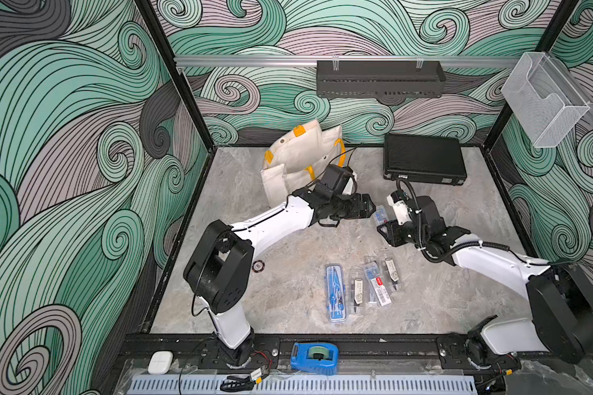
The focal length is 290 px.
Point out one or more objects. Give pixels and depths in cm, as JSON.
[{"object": "blue compass set case", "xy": [335, 284], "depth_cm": 85.2}, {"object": "white earbuds case", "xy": [160, 363], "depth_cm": 71.8}, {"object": "white slotted cable duct", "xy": [136, 385], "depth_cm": 71.0}, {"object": "white canvas tote bag", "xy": [301, 156], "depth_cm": 107.0}]
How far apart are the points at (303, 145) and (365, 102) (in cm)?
29.9
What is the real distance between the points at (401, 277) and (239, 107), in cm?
84.7
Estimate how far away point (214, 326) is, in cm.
56.6
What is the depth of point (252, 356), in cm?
73.3
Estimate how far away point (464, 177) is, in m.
1.055
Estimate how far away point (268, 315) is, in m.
0.812
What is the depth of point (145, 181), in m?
0.867
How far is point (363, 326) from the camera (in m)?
0.794
